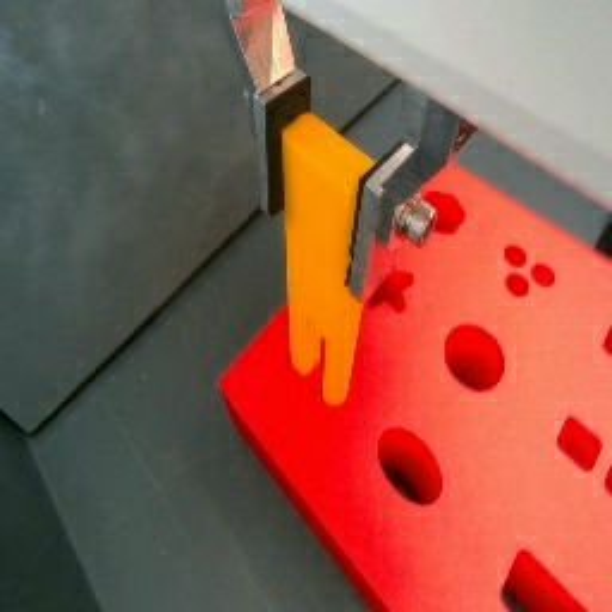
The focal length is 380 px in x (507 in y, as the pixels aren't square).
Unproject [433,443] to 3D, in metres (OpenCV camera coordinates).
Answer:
(0.076, 0.057, 0.209)

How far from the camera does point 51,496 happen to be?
0.853ft

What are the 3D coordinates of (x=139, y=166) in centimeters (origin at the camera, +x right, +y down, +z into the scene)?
(-13.1, -8.8, 30.7)

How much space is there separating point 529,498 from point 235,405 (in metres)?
0.166

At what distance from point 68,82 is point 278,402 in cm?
24.1

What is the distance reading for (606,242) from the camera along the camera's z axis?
0.315 meters

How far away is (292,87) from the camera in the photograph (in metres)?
0.132

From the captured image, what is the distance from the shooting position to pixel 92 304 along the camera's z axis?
293 mm

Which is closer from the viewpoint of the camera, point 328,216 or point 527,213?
point 328,216

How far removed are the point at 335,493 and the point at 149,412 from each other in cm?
15.9

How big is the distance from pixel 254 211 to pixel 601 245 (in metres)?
0.308

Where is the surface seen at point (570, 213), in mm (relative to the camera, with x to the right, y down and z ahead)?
(254, -67, 347)

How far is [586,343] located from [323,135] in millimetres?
204

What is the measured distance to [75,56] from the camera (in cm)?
28.2

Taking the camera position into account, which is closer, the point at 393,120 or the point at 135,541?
the point at 135,541

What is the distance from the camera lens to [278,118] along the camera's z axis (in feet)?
0.437

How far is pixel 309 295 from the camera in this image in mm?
175

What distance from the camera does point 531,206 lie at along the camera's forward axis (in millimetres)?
355

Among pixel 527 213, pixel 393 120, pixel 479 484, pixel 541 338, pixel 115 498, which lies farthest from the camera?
pixel 393 120

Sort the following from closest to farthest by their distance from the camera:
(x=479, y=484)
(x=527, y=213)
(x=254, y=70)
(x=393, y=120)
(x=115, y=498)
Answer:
(x=254, y=70) < (x=479, y=484) < (x=115, y=498) < (x=527, y=213) < (x=393, y=120)

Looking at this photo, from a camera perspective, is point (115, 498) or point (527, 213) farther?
point (527, 213)

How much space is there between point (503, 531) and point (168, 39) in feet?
1.173

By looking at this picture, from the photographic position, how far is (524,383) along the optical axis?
8.69 inches
